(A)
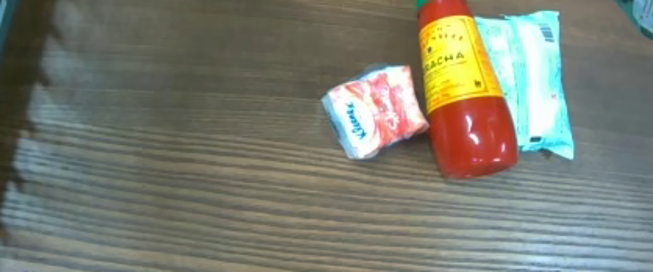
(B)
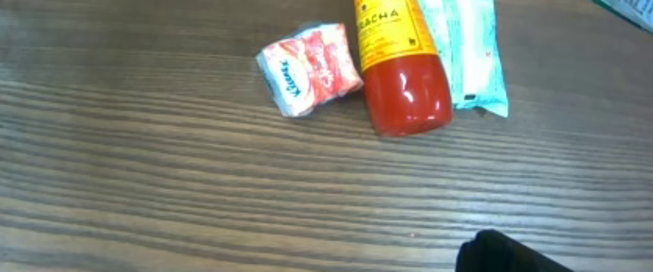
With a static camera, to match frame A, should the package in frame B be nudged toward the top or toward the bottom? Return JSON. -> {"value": "toward the bottom"}
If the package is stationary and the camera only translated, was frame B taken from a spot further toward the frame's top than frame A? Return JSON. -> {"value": "no"}
